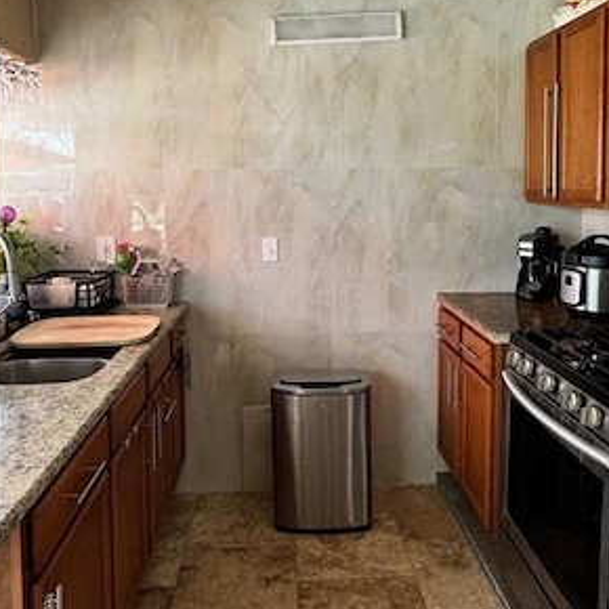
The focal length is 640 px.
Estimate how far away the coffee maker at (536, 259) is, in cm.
292.0
